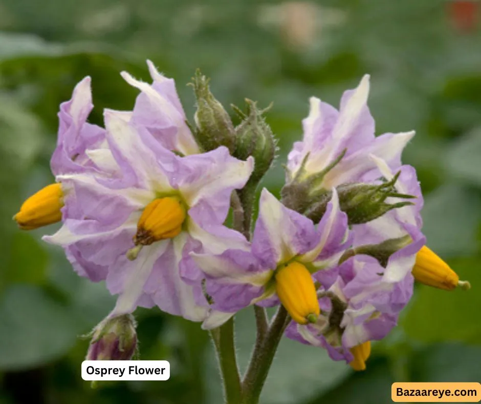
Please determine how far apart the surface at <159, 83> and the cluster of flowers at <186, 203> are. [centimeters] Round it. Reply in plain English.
~2 centimetres
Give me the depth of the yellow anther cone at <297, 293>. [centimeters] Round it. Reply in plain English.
I'd estimate 17 centimetres.
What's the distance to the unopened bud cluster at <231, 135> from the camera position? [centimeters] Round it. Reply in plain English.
Maybe 19 centimetres.
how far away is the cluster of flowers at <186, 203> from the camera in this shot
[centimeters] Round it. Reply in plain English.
18 centimetres or so.
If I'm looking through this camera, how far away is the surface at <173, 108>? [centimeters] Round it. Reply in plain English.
Depth: 19 centimetres.
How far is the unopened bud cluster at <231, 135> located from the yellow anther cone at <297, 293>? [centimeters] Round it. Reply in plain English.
Roughly 3 centimetres.
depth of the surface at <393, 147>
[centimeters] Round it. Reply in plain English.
Around 19 centimetres.
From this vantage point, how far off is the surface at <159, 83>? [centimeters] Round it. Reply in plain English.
Estimated at 19 centimetres.
